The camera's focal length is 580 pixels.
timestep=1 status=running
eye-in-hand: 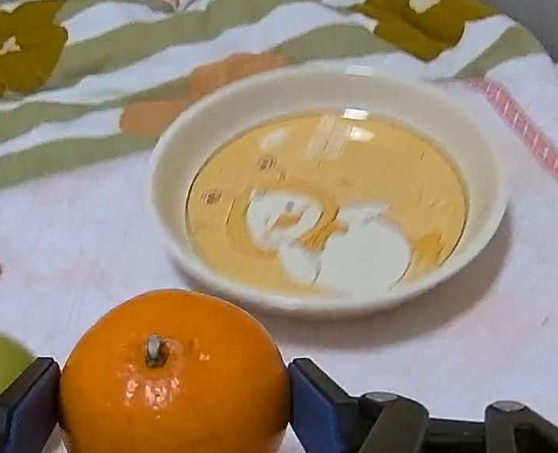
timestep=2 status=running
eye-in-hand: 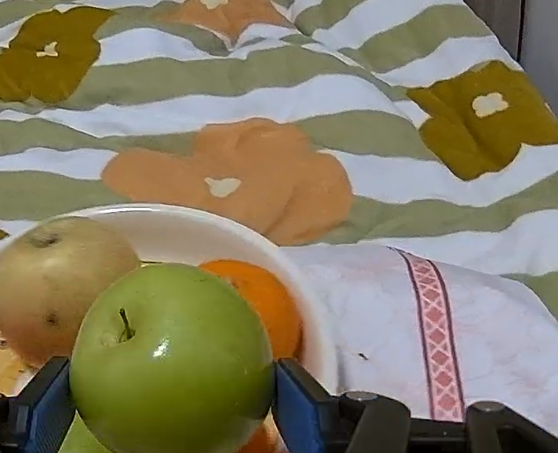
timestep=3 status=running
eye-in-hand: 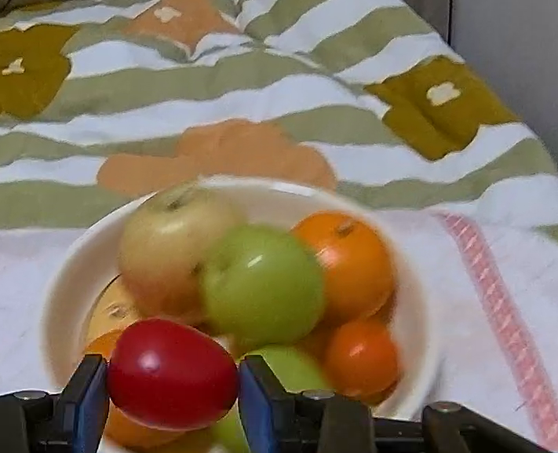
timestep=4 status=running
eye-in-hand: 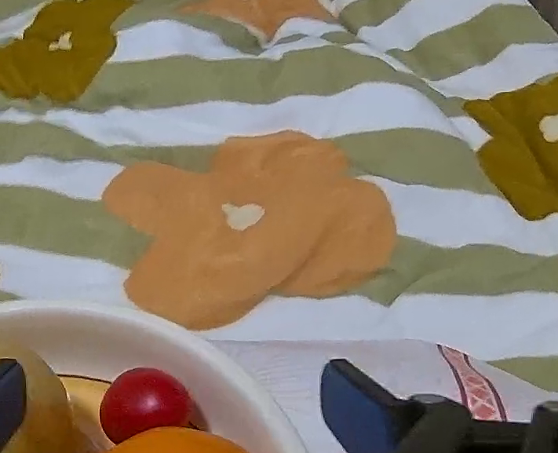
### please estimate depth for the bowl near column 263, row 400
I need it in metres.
approximately 0.178 m

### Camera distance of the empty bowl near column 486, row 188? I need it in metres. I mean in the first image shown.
approximately 0.303 m

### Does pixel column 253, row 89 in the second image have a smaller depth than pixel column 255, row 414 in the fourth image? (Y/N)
N

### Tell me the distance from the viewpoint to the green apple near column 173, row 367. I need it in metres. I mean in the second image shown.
approximately 0.116 m

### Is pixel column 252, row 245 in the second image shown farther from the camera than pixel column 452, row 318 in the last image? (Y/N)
N

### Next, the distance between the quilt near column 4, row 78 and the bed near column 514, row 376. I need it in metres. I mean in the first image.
approximately 0.870 m

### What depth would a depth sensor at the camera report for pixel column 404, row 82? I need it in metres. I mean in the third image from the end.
approximately 0.851 m

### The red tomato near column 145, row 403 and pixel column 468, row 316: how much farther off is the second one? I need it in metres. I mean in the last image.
approximately 0.272 m

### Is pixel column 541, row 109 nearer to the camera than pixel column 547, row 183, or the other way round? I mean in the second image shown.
pixel column 547, row 183

